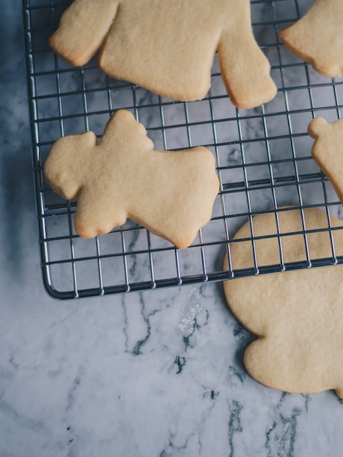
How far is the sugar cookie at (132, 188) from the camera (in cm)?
47.6
